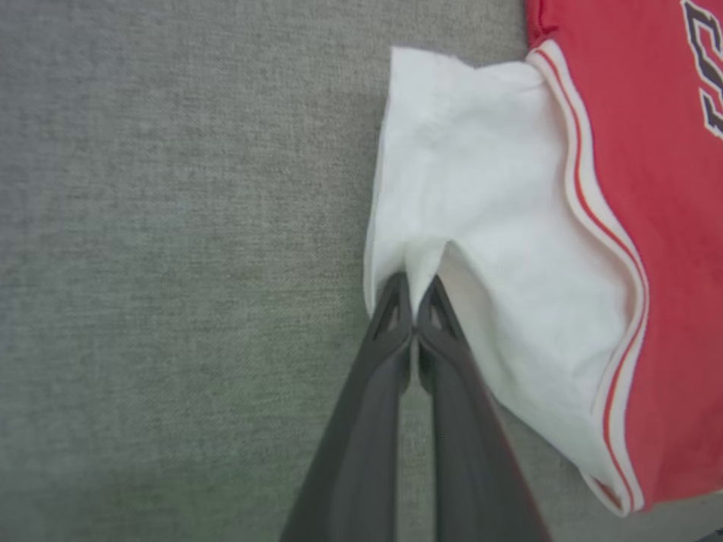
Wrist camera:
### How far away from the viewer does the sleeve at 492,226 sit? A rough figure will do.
The sleeve at 492,226 appears at a camera distance of 115 mm.

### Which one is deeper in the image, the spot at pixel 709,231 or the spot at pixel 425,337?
Of the spot at pixel 425,337 and the spot at pixel 709,231, the camera is farther from the spot at pixel 709,231.

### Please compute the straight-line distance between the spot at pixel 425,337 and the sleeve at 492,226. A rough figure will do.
The distance from the spot at pixel 425,337 to the sleeve at 492,226 is 55 mm.

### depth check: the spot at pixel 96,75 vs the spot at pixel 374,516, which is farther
Comparing how far the spot at pixel 96,75 and the spot at pixel 374,516 are from the camera, the farther is the spot at pixel 96,75.

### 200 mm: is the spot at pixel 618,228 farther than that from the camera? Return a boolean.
false

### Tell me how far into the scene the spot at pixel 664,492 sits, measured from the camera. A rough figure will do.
From the viewpoint of this photo, the spot at pixel 664,492 is 128 mm away.

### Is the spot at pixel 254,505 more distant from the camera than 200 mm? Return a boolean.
false

